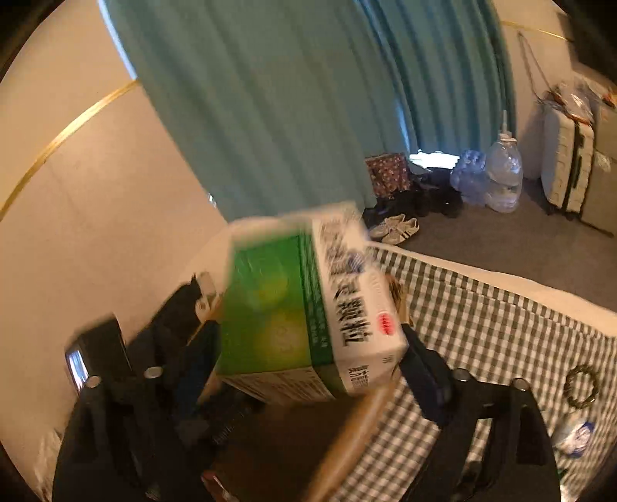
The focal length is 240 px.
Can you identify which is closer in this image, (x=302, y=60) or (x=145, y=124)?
(x=145, y=124)

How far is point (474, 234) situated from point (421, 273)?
104.4cm

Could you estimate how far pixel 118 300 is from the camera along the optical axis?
49.7 centimetres

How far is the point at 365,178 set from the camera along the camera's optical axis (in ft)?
4.252

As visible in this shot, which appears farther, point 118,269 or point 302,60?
point 302,60

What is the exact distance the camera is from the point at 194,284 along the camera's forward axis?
21.04 inches

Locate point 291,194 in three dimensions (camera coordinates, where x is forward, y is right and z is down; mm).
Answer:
(974, -72, -268)

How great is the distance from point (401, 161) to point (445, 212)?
503 mm

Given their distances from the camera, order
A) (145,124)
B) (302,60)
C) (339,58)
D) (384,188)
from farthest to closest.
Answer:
(384,188), (339,58), (302,60), (145,124)

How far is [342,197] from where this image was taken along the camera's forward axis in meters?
1.203

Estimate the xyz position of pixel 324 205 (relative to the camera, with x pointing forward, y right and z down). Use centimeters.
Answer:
(111.3, 7.3, -25.2)

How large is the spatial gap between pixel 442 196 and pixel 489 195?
0.311m

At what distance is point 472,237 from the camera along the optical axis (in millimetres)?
1070

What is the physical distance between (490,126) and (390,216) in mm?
1122

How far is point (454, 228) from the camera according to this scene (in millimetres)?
1153

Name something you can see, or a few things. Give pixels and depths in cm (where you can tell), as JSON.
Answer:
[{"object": "checked bedcover", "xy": [482, 328], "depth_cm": 26.0}, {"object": "suitcase", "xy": [567, 170]}, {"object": "teal curtain", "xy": [289, 97], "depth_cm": 81.9}, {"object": "dark ring", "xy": [582, 386]}]

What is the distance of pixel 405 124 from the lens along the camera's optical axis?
159.9 centimetres

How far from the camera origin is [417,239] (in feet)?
3.952
